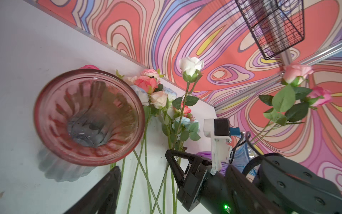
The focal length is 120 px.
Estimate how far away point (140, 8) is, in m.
0.393
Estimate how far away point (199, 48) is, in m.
0.531
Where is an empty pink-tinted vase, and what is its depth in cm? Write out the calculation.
Position in the image: (55, 103)
Edges: (83, 68), (94, 168)
Apparent size = √((94 - 83)² + (168 - 68)²) = 101 px
Real size ≈ 9.5 cm
Depth = focal length · real size / apparent size = 120 · 9.5 / 101 = 11.3 cm
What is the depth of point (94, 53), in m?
0.394
